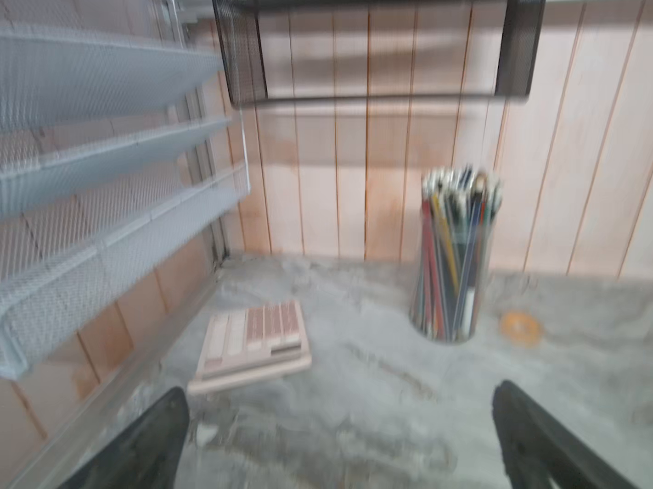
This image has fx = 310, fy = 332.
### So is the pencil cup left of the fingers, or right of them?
I'm going with right.

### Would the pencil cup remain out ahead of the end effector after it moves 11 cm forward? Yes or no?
Yes

